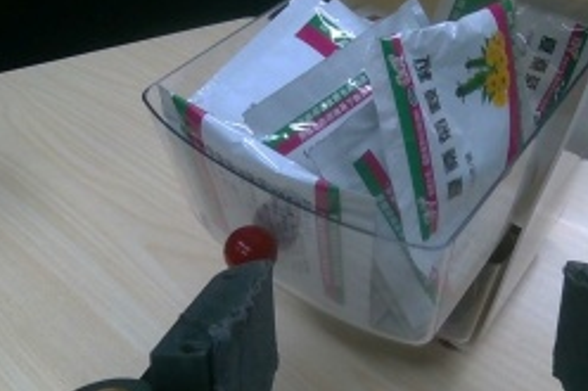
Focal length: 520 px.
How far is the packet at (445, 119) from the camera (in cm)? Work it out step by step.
Actual size ≈ 6.1 cm
Edges: (439, 24), (453, 232)
Apparent size = √((453 - 439)² + (232 - 24)²) = 208 px
Distance = focal length · actual size / apparent size = 520 · 6.1 / 208 = 15.2 cm
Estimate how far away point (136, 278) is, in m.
0.30
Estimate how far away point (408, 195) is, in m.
0.15
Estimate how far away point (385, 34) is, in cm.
16.3
